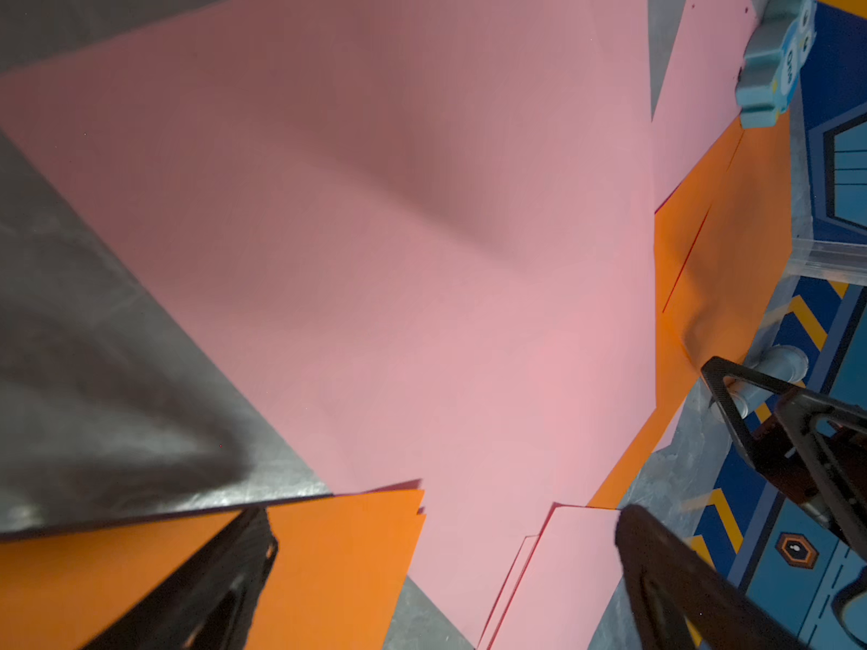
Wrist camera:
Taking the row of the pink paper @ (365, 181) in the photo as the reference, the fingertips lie below it.
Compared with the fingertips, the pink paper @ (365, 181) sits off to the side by 2.3 cm left.
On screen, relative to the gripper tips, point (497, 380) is higher.
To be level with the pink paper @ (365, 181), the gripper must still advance 4.4 cm.
